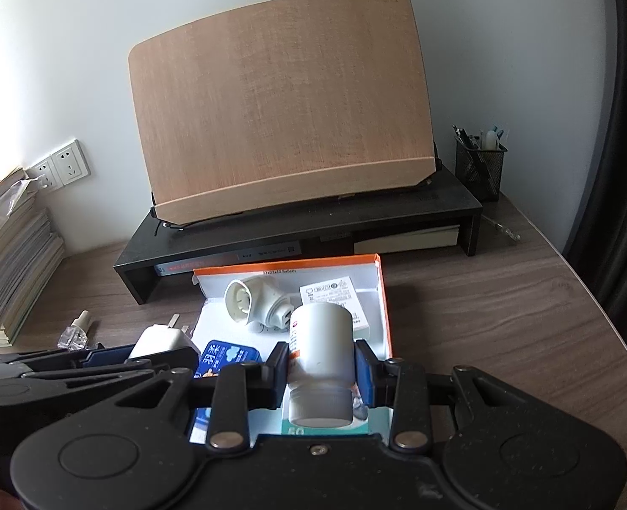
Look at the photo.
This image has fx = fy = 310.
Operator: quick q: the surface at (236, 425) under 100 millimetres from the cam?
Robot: yes
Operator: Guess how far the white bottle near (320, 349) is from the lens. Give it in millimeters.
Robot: 123 millimetres
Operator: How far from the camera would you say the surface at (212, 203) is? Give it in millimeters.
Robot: 396 millimetres
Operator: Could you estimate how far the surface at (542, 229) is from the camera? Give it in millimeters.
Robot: 627 millimetres
